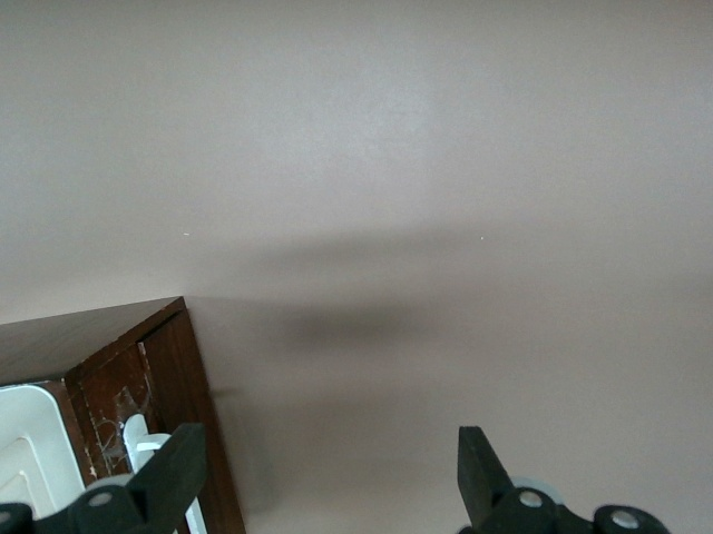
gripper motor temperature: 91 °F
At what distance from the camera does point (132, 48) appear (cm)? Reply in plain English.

From the viewpoint of this photo, point (132, 48) is 43.4cm away.

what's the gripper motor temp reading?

The gripper motor temperature reads 91 °F.

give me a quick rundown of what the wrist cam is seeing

Mostly a plain, light greyish surface with soft shadows across it. A worn dark brown wooden piece of furniture sits at the lower left with white plastic-looking items by it, and the gripper's fingers poke in along the bottom edge.

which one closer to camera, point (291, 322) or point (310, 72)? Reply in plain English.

Of point (291, 322) and point (310, 72), nearest the camera position is point (310, 72).

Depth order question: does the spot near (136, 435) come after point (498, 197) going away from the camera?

No

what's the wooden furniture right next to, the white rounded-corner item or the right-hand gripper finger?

The white rounded-corner item

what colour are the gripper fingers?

Black

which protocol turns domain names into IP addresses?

DNS

